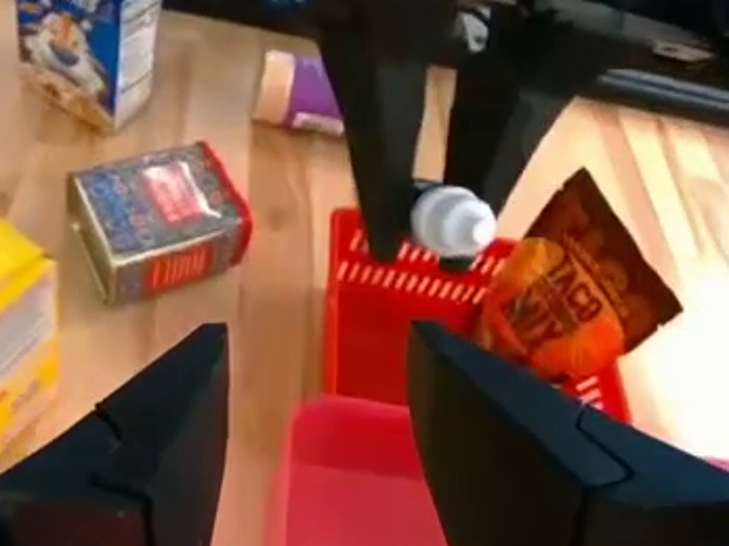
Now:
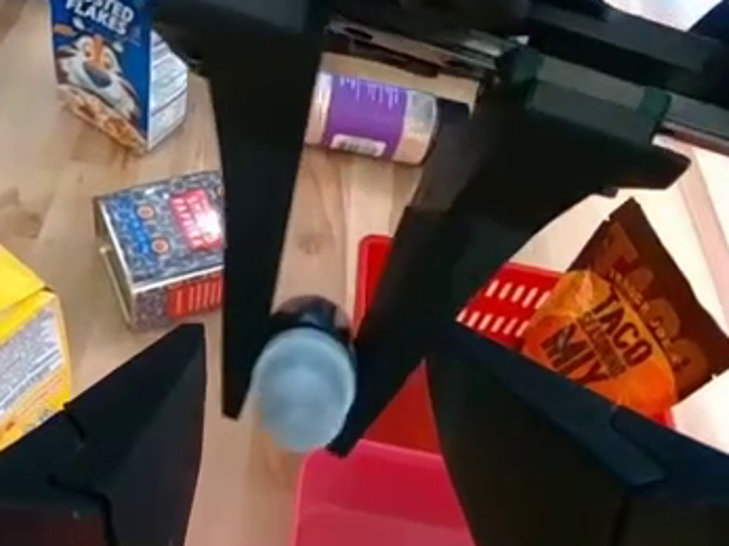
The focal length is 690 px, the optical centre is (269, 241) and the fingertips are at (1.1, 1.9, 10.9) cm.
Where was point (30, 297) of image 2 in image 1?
[30, 263]
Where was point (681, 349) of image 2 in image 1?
[629, 304]
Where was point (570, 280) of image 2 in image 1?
[525, 246]
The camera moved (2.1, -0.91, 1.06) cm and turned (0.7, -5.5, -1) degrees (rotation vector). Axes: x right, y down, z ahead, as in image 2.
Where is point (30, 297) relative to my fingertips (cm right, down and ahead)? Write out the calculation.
In image 1: (30, 263)
Lens distortion: small
Corrected for the turn = (30, 263) rotated by (-0.7, 5.5, 1) degrees = (102, 267)
Shift in x = 102 - 30 = 72 px
Pixels from centre = 102 - 269 = -167 px
Depth = (focal length * move right - pixels from centre * move ahead) / shift = (690 * 2.1 - (-167) * 1.06) / 72 = (1449 - (-177.02)) / 72 = 1626.02 / 72 = 22.6 cm
Right of the camera = (x - centre x) * depth / focal length = (30 - 269) * 22.6 / 690 = -7.8 cm
Down from the camera = (y - centre y) * depth / focal length = (297 - 241) * 22.6 / 690 = 1.8 cm
From the fingertips = (right, down, depth) - fingertips = (-7.8, 1.8, 22.6) - (1.1, 1.9, 10.9) = (-8.9, -0.1, 11.7) cm
Between the fingers? no
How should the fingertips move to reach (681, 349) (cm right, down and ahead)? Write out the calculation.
In image 1: (629, 304)
Lens distortion: small
Corrected for the turn = (629, 304) rotated by (-0.7, 5.5, 1) degrees = (717, 324)
Shift in x = 717 - 681 = 36 px
Pixels from centre = 717 - 269 = 448 px
Depth = (focal length * move right - pixels from centre * move ahead) / shift = (690 * 2.1 - 448 * 1.06) / 36 = (1449 - 474.88) / 36 = 974.12 / 36 = 27.1 cm
Right of the camera: about 16.4 cm
Down from the camera: about 4.3 cm
From the fingertips = (right, down, depth) - fingertips = (16.4, 4.3, 27.1) - (1.1, 1.9, 10.9) = (15.3, 2.4, 16.2) cm
Between the fingers? no
